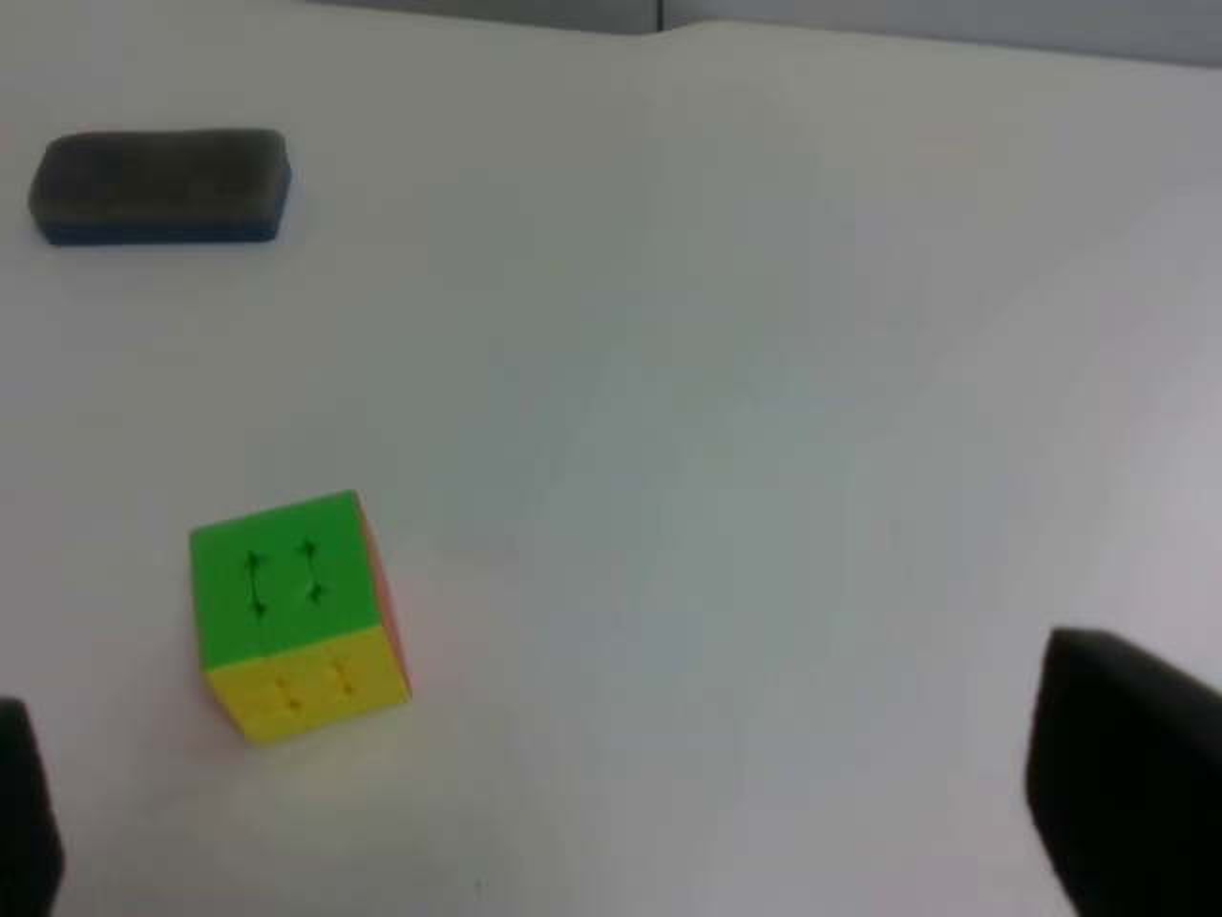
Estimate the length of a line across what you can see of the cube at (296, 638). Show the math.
True span ≈ 7.1 cm
Edges: (265, 513), (318, 724)
Apparent span = √((318 − 265)² + (724 − 513)²) = 218 px
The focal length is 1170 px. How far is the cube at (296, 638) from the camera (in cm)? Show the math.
Distance from the camera = focal length × true span ÷ apparent span = 1170 × 7.1 ÷ 218 = 38.1 cm
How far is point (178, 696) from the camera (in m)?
0.400
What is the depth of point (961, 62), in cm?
61.0
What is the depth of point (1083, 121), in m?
0.578
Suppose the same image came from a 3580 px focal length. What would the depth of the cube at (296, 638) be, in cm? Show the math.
Distance from the camera = focal length × true span ÷ apparent span = 3580 × 7.1 ÷ 218 = 116.6 cm
